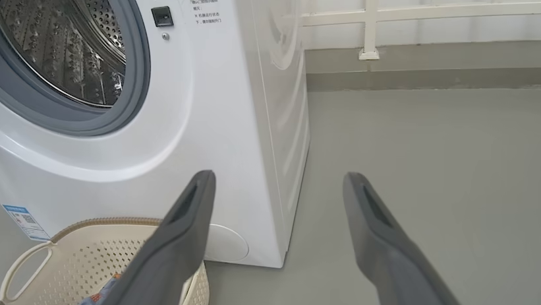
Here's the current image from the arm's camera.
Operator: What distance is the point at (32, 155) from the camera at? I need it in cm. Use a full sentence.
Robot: The depth at the point at (32, 155) is 54.1cm.
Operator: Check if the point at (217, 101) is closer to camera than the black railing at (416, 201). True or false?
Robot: No black railing in view, so I can't say.
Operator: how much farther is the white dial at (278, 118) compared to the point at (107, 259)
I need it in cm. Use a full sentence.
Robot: I can't answer that: there isn't a white dial in the photo.
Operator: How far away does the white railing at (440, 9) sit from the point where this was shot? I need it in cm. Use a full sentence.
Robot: The camera is separated from the white railing at (440, 9) by 98.7cm.
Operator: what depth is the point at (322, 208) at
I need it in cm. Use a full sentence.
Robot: In this image, the depth of the point at (322, 208) is roughly 69.8cm.
